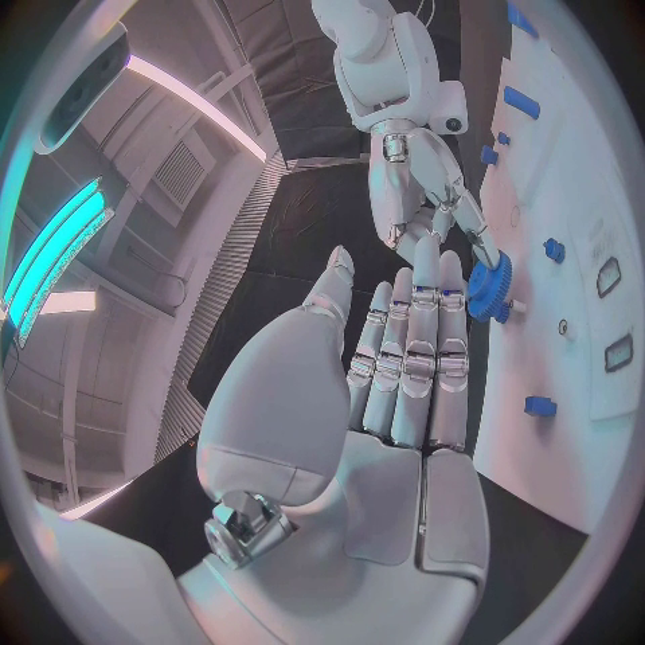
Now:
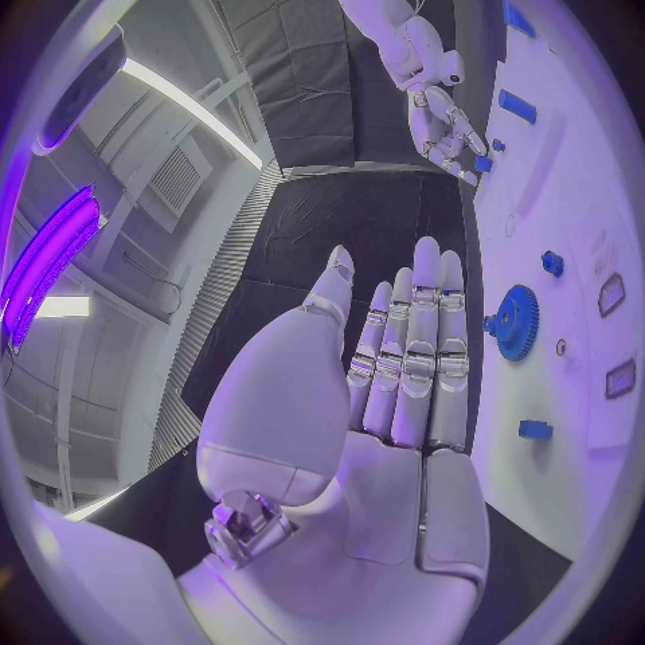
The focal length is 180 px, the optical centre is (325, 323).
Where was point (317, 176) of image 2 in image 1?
[322, 168]
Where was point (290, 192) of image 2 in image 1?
[295, 184]
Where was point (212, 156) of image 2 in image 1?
[216, 149]
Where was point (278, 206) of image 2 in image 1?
[283, 198]
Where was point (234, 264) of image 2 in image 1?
[239, 256]
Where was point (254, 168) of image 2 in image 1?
[258, 160]
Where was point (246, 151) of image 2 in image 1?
[250, 143]
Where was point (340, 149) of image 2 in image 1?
[346, 141]
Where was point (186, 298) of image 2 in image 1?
[191, 291]
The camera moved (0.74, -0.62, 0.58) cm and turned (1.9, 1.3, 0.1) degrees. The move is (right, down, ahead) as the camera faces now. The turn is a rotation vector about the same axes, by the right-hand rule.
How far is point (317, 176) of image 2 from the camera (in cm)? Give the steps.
Same point in image 1: (322, 168)
Lens distortion: too large to triangulate
Depth by eye ≈ 113.4 cm
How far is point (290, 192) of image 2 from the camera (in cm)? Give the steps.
Same point in image 1: (295, 184)
Lens distortion: too large to triangulate
Depth by eye ≈ 116.0 cm
